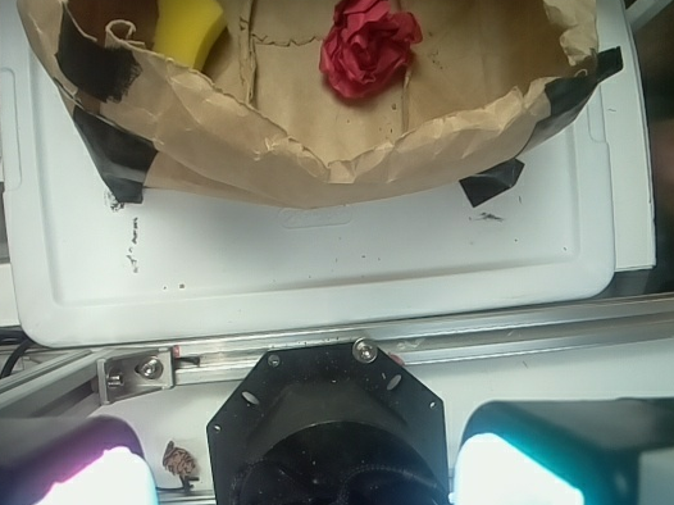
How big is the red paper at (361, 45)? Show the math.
Real size ~ 5.6 cm
Edge pixels: (327, 80), (394, 13)
Size in the image = sqrt((394 - 327)**2 + (80 - 13)**2) = 95 px
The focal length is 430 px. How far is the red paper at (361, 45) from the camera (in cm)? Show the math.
Depth = focal length * real size / size in the image = 430 * 5.6 / 95 = 25.3 cm
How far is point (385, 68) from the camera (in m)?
0.266
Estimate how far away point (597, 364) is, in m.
0.288
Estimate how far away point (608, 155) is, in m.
0.284
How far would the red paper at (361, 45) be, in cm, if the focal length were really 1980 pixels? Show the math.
Depth = focal length * real size / size in the image = 1980 * 5.6 / 95 = 116.7 cm
